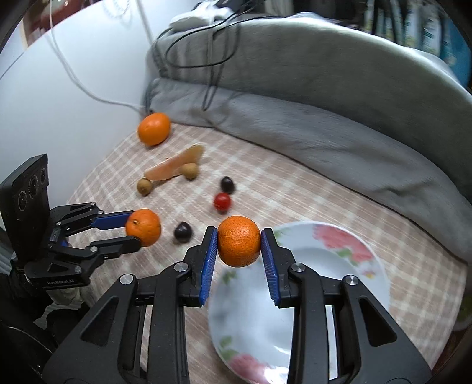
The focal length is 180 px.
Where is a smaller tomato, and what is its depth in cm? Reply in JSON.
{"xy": [221, 201], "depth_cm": 22.1}
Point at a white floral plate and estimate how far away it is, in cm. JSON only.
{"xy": [250, 331], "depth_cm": 13.4}
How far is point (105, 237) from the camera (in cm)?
23.0
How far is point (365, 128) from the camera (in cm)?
19.1
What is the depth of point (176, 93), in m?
0.370
